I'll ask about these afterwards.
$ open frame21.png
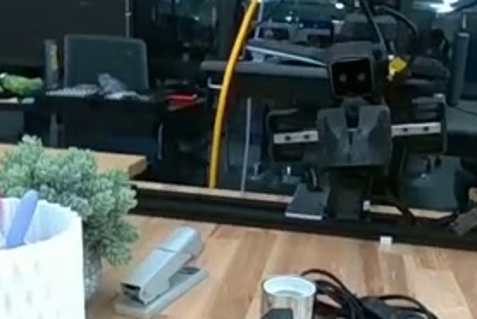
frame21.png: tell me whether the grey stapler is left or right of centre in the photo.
left
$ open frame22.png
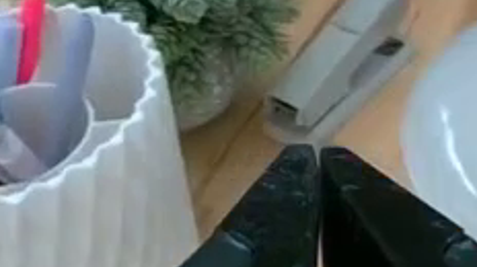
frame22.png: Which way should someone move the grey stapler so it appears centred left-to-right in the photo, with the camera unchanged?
left
